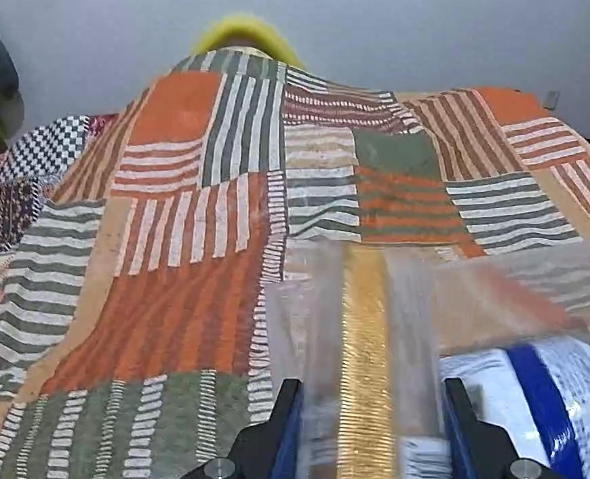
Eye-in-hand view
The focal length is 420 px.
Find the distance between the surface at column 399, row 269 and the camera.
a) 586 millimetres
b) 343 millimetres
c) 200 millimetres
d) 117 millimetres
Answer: d)
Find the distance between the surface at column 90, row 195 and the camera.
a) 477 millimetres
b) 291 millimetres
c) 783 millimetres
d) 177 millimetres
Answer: a)
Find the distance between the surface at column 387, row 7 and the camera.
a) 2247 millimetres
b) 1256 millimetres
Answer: b)
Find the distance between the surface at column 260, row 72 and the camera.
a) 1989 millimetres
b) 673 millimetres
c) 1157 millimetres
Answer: b)
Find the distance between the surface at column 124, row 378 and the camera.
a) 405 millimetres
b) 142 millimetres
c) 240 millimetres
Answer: c)
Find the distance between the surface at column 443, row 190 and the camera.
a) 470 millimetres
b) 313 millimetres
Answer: a)
